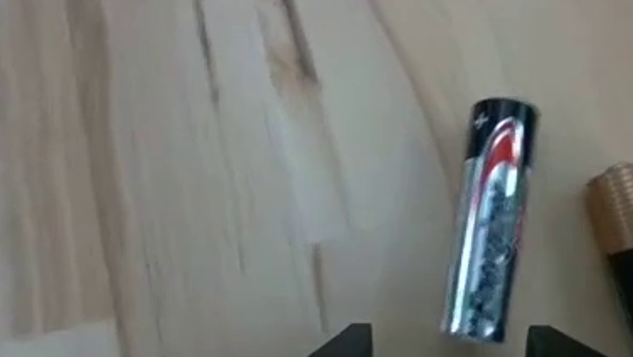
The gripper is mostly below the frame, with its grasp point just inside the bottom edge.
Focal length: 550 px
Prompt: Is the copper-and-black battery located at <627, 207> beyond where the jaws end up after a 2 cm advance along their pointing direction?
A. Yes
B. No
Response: B

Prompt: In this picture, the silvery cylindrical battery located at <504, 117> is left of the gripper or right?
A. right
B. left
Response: A

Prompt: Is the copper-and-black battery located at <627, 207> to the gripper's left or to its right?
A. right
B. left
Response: A

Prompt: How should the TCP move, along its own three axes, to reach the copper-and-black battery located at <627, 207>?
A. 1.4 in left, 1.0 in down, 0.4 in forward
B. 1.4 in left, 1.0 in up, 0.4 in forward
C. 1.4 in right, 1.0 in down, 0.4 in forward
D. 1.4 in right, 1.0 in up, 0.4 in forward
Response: D

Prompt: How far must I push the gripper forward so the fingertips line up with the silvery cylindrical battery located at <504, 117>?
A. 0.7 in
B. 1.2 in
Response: A

